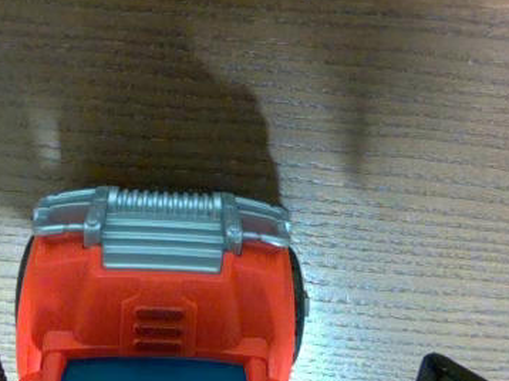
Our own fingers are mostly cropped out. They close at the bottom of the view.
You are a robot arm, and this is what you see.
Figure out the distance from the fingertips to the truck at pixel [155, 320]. roughly 0.7 in
